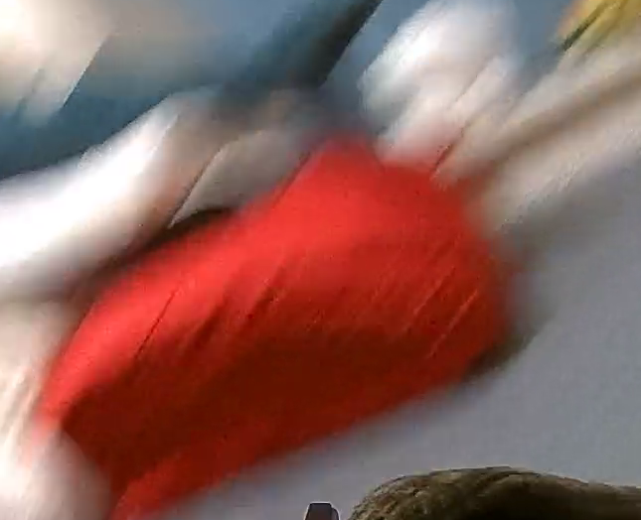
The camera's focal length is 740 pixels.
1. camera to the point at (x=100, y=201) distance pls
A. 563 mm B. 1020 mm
B
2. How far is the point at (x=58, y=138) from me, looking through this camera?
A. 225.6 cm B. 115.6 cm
B
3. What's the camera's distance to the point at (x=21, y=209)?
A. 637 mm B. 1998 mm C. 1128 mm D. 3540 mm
C
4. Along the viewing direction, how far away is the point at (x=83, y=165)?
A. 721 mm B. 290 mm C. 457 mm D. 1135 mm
D
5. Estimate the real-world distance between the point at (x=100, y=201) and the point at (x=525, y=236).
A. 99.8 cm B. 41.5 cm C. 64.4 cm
C
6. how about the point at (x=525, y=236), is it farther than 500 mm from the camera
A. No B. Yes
B
